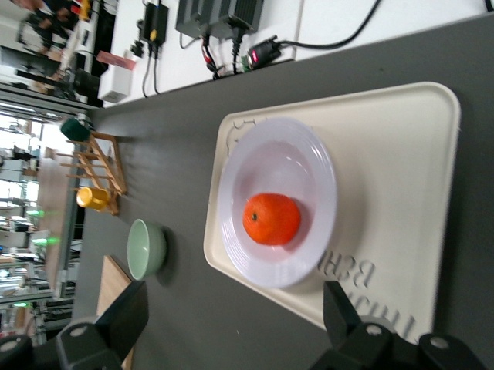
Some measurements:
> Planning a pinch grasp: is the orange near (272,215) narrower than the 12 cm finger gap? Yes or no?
Yes.
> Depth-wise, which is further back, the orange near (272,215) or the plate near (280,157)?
The plate.
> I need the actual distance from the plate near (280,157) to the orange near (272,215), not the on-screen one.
10.5 cm.
